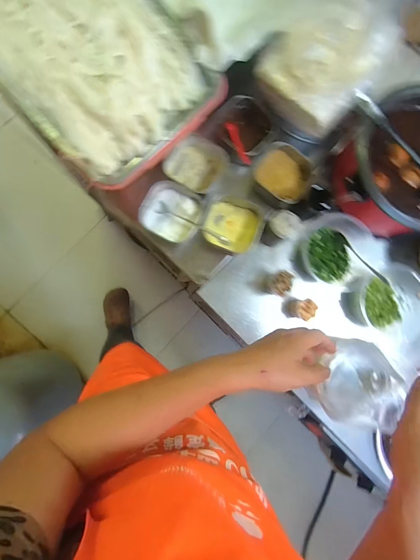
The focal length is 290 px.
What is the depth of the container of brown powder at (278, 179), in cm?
58.5
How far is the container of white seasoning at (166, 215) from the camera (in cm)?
55.2
